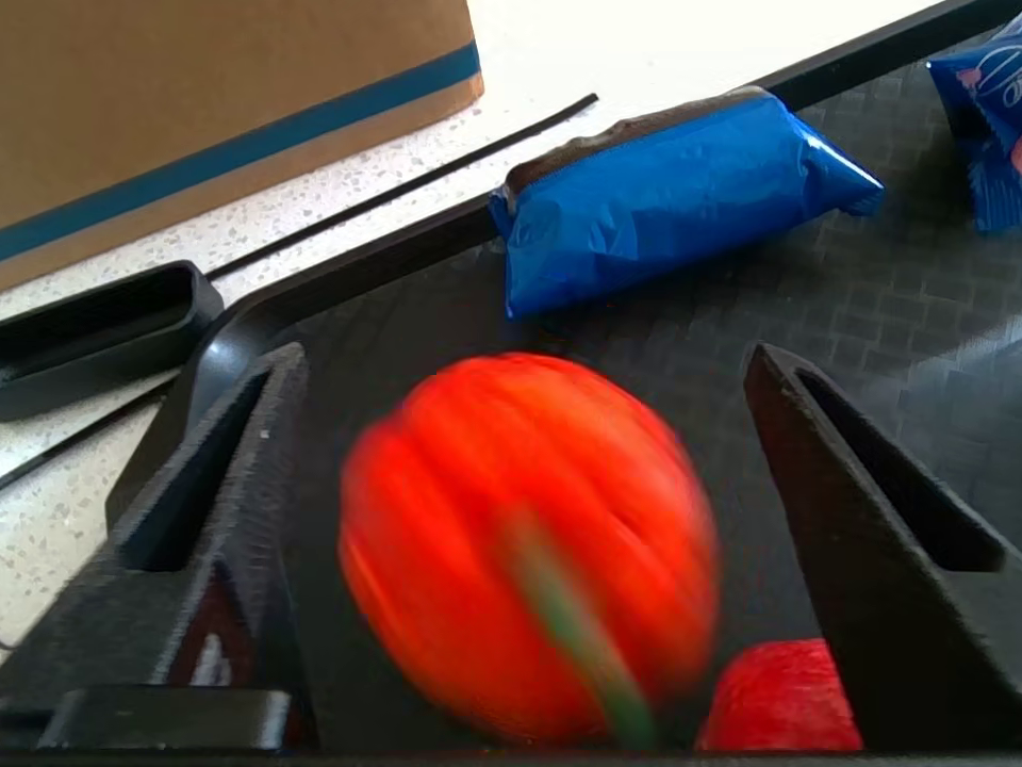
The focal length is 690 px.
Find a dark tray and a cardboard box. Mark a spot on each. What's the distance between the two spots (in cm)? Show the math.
Dark tray: at (117, 333), depth ≈ 27.5 cm
Cardboard box: at (18, 129), depth ≈ 25.1 cm
Offset across the image ≈ 7.8 cm
Depth offset = 27.5 − 25.1 = 2.4 cm
Straight-line distance = √(offset across the image² + depth offset²) = √(7.8² + 2.4²) = 8.2 cm
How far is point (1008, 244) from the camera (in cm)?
22.2
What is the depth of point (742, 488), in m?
0.199
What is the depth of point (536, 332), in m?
0.239
